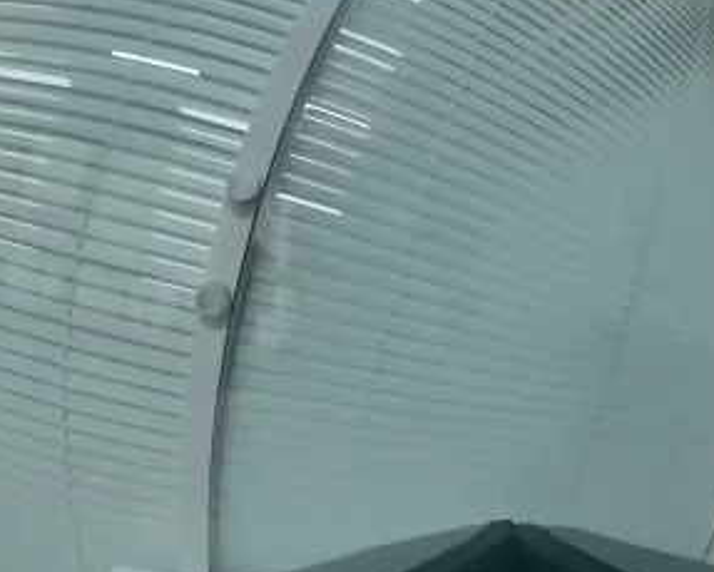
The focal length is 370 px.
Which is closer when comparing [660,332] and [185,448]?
[185,448]

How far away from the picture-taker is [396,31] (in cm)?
40.1

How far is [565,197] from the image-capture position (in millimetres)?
429

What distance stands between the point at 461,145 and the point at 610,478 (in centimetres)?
56.1

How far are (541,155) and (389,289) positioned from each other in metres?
0.25

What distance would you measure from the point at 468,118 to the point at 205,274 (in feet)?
1.06

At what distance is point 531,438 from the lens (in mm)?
443

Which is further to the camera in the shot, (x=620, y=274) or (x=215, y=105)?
(x=620, y=274)

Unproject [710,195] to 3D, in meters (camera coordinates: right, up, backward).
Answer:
(0.573, 0.187, -0.448)

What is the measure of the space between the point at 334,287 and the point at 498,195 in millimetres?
216

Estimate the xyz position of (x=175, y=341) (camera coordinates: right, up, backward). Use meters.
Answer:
(-0.182, -0.050, -0.387)

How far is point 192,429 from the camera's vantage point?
0.39 m

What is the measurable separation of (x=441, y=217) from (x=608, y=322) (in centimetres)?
28.4

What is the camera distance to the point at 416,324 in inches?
16.74

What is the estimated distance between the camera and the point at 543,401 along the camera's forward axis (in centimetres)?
44.2

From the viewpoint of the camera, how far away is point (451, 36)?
0.41m

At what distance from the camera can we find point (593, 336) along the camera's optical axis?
44.3 centimetres

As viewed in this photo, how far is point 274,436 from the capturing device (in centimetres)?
42.0

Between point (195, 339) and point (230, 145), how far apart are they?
0.608ft

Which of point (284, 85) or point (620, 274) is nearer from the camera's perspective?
point (284, 85)

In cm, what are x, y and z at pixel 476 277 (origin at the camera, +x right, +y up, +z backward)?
(13.6, 1.2, -42.7)
